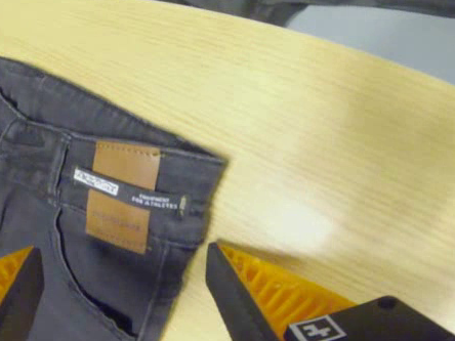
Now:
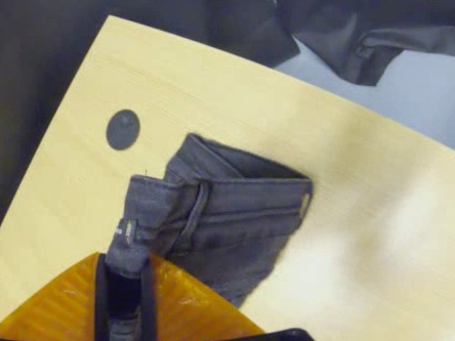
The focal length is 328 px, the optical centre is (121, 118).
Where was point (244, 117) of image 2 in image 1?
out of view
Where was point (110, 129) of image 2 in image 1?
out of view
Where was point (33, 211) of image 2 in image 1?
out of view
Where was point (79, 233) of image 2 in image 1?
out of view
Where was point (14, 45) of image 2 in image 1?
out of view
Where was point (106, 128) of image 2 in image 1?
out of view
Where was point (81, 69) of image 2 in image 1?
out of view
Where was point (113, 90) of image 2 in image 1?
out of view
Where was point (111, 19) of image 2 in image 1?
out of view
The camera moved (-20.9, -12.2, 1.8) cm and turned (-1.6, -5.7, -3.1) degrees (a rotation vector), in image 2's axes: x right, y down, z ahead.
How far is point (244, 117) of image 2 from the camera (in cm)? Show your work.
Same point in image 1: out of view, so can't triangulate
Estimated depth ≈ 30.6 cm
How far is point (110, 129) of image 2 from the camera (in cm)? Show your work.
Same point in image 1: out of view, so can't triangulate
Estimated depth ≈ 43.2 cm
